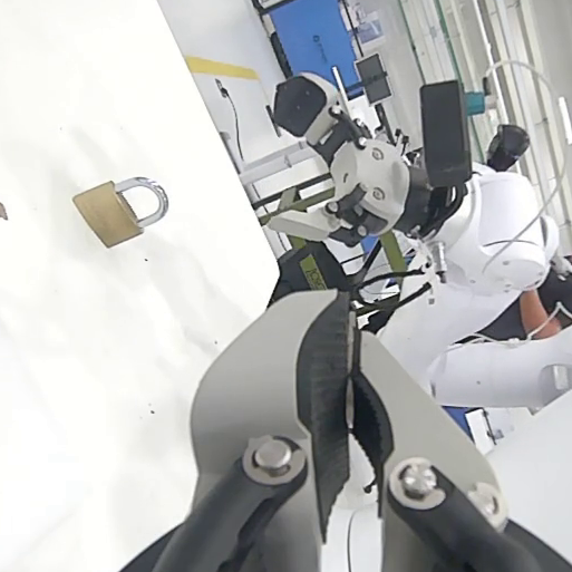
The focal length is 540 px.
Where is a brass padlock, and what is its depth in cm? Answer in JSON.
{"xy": [105, 209], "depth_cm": 39.8}
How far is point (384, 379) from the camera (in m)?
0.114
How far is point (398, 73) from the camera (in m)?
5.490
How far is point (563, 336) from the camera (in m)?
0.687
